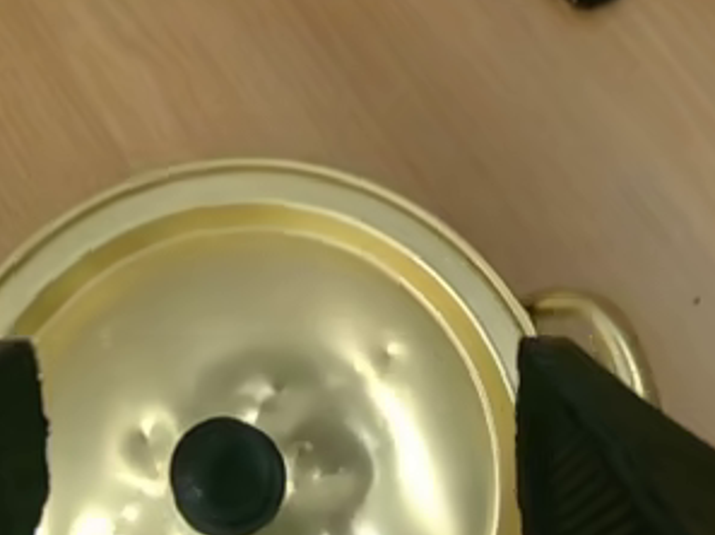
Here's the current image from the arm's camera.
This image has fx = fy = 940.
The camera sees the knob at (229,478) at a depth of 20.6 centimeters.
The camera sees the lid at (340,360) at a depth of 24.3 centimeters.
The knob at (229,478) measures 2.9 centimeters across.
